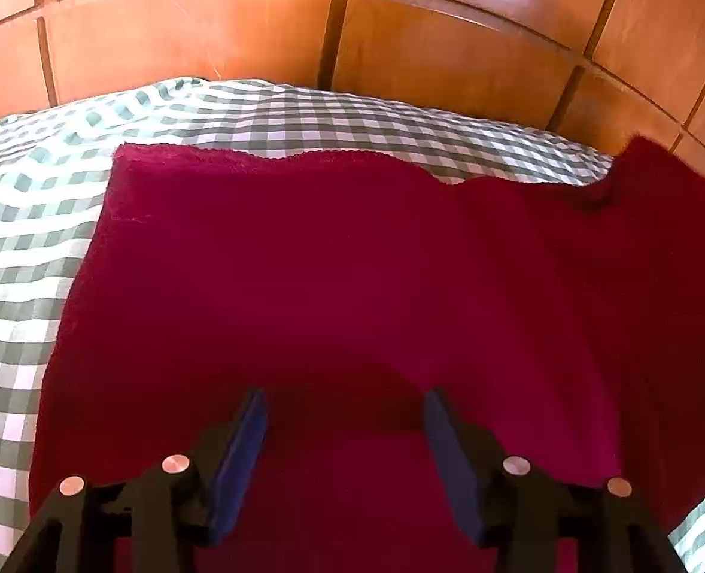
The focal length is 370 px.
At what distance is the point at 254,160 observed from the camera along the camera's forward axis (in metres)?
0.19

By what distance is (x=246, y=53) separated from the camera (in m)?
0.39

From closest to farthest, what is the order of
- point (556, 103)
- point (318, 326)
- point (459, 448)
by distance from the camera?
point (459, 448) → point (318, 326) → point (556, 103)

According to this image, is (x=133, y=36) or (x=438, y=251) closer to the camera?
(x=438, y=251)

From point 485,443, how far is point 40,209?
0.30m

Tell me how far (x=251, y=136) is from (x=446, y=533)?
298mm

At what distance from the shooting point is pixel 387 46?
410mm

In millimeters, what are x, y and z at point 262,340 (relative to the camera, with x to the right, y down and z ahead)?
(-33, 20, 133)

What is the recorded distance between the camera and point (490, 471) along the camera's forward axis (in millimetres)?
74

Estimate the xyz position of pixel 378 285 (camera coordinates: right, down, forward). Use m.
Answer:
(0.011, -0.001, 0.157)

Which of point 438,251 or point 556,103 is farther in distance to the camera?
point 556,103

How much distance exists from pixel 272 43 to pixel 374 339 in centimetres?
42.3

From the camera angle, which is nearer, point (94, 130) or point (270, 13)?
point (94, 130)

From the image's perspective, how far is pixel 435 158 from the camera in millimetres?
306

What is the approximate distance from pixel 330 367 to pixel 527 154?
0.37m

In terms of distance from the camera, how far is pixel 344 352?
13.5 cm

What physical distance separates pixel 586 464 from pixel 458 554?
0.07 meters

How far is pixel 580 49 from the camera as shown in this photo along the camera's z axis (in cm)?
41.4

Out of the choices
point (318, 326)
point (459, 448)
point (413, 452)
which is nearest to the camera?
point (459, 448)

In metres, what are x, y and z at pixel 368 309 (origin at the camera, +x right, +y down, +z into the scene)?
(0.007, 0.009, 0.149)

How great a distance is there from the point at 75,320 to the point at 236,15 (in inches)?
16.26

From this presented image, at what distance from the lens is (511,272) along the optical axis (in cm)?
17.6

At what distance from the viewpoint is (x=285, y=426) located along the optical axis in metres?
0.12
